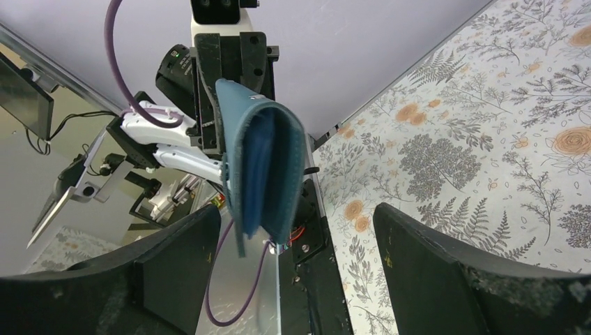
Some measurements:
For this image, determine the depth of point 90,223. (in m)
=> Approx. 2.184 m
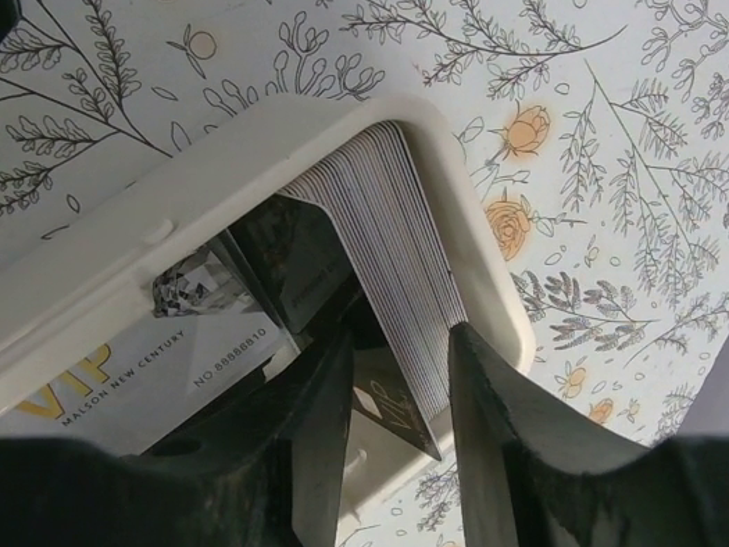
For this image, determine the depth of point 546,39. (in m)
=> Approx. 0.201 m
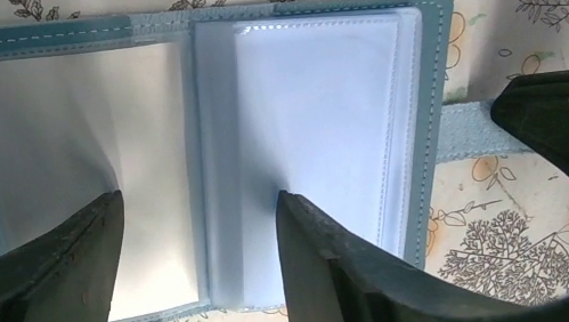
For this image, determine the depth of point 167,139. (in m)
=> Approx. 0.145 m
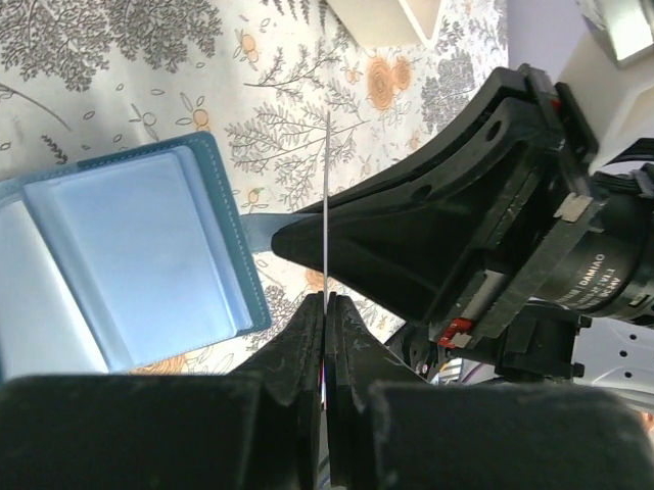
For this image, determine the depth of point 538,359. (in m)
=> Approx. 0.425 m
